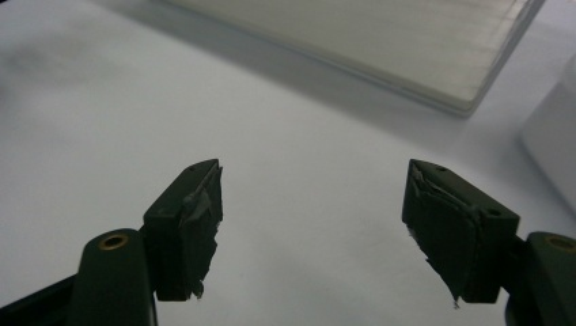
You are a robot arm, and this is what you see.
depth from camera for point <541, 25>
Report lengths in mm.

Roughly 275 millimeters

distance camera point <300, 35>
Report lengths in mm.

Roughly 280 millimeters

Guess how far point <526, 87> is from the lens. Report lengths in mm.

Roughly 236 millimeters

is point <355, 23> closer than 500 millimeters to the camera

Yep

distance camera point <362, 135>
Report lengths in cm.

Roughly 22.5 centimeters

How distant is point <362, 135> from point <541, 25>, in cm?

Roughly 21.7 centimeters

